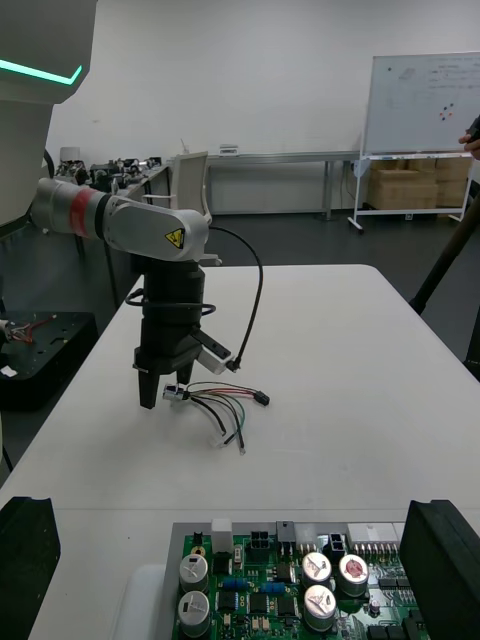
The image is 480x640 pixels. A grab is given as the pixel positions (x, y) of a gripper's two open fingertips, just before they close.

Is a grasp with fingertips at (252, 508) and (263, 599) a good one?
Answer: Yes

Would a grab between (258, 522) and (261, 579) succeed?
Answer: Yes

